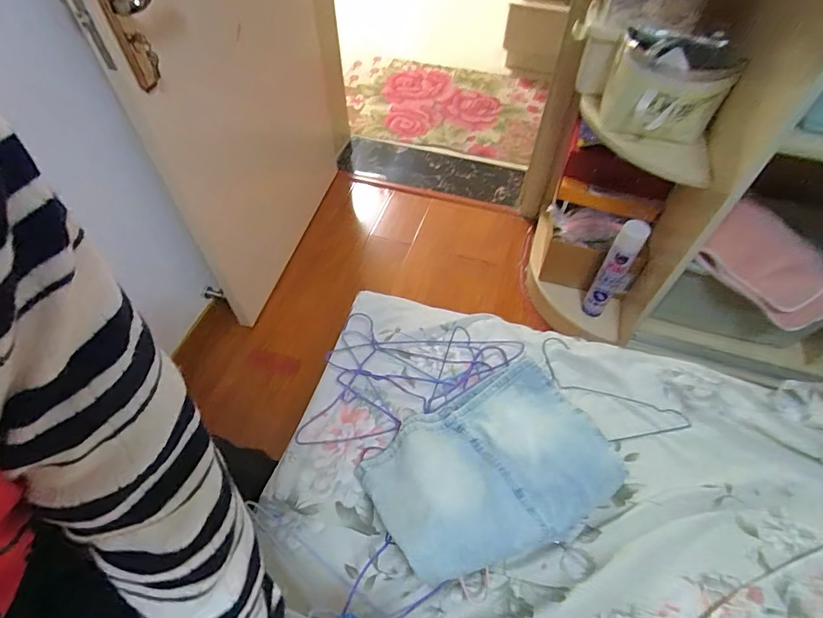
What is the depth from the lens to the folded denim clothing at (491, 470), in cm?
67.2
